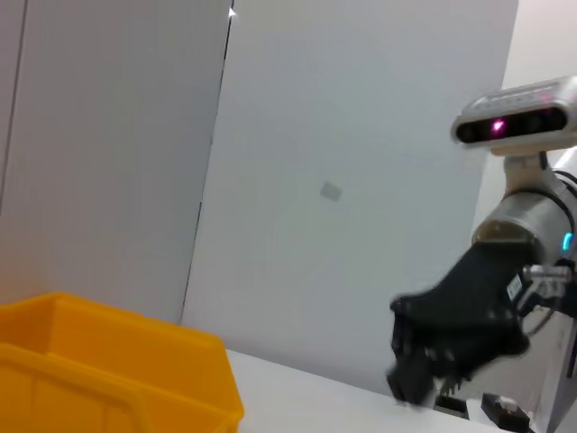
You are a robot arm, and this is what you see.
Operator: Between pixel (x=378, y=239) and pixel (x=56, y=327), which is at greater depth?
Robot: Pixel (x=378, y=239) is the farther one.
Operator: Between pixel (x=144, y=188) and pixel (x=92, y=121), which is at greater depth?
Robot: Pixel (x=144, y=188) is the farther one.
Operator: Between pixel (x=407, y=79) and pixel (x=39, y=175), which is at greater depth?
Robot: Pixel (x=407, y=79) is the farther one.
